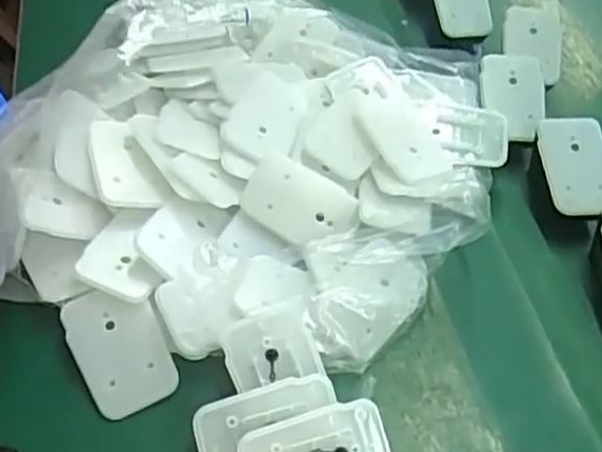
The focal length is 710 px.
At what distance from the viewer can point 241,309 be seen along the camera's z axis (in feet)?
1.220

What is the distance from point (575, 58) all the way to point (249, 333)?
0.358m

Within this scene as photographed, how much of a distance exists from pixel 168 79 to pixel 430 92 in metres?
0.172

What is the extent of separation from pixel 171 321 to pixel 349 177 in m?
0.142

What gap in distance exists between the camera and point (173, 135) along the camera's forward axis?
42.3 cm

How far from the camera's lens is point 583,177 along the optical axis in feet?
1.427

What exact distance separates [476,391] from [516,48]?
0.870 ft

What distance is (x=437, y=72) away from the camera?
49.0cm

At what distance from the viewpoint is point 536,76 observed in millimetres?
486

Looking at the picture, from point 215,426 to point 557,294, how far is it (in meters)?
0.214

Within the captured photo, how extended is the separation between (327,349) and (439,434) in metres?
0.070

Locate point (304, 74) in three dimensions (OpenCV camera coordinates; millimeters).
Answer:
(3, -102, 485)

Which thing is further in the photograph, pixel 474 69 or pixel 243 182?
pixel 474 69

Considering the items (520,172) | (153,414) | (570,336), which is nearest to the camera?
(153,414)

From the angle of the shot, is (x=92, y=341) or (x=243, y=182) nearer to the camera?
(x=92, y=341)

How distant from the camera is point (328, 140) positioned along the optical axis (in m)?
0.437

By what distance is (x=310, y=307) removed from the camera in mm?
371

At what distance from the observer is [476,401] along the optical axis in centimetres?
35.7

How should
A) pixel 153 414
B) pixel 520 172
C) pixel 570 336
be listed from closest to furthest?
pixel 153 414 → pixel 570 336 → pixel 520 172

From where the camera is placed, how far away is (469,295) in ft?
1.345

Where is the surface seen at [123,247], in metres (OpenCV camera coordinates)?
(-0.096, 0.011, 0.386)

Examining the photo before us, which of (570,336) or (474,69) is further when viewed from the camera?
(474,69)

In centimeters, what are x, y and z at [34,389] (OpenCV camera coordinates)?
(-14.1, 8.6, 37.6)
